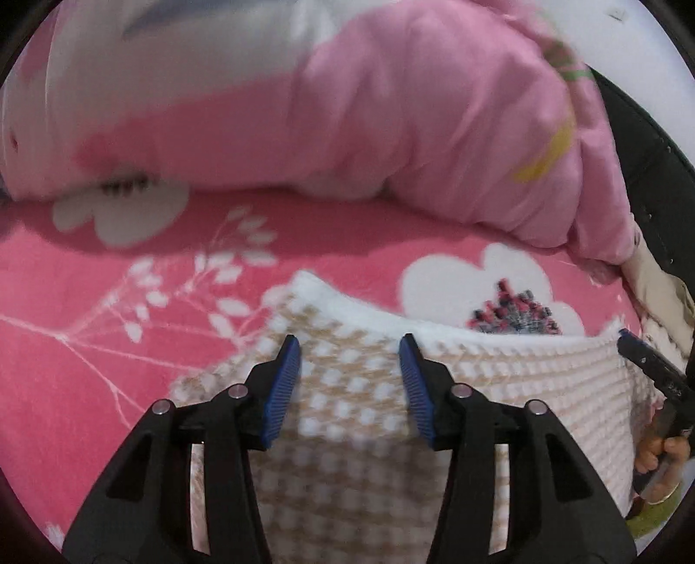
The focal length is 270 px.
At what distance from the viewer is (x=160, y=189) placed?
0.582 feet

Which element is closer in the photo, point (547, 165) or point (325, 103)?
point (325, 103)

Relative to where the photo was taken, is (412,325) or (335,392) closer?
(335,392)

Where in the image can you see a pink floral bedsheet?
[86,304]

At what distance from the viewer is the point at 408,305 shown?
18.4 centimetres

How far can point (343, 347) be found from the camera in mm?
133

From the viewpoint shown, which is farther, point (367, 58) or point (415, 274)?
point (415, 274)

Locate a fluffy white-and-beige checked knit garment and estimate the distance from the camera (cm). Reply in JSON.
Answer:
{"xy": [355, 434], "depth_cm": 10.5}

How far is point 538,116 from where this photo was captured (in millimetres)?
143

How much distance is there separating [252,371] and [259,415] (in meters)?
0.023

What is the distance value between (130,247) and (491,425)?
23.4 cm

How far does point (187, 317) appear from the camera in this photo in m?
0.139

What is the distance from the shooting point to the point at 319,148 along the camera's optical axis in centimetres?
15.0

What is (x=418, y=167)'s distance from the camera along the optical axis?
0.185 meters

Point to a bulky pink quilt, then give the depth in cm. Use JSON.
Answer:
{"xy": [435, 129], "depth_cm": 15.3}

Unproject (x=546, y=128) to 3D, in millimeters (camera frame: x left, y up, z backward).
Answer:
(-163, 123, -149)

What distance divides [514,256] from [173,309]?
30.9 centimetres

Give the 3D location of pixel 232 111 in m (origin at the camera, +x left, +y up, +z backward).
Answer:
(0.060, 0.085, -0.109)

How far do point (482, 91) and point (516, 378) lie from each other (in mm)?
197

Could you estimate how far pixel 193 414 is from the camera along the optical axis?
69 millimetres
